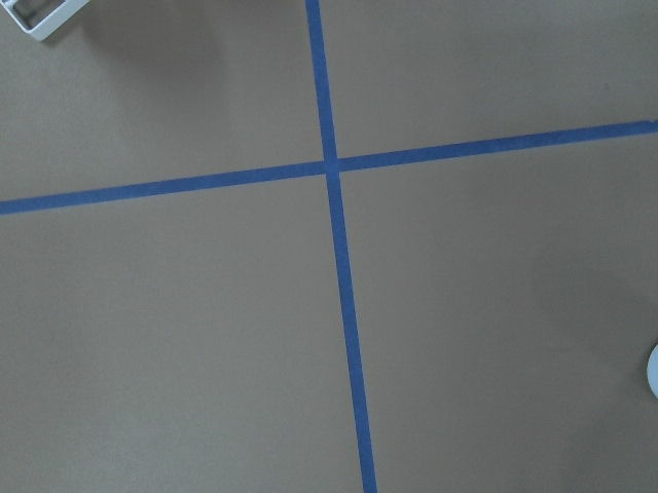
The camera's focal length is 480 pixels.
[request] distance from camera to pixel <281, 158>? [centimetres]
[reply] Roughly 35.4 centimetres
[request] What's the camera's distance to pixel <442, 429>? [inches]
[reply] Roughly 13.9 inches
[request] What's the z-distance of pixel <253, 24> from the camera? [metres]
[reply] Roughly 0.353 metres
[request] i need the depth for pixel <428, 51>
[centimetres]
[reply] Roughly 35.0 centimetres
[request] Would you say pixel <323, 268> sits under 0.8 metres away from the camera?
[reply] Yes
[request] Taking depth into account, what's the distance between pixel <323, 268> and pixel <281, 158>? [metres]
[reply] Roughly 0.087 metres
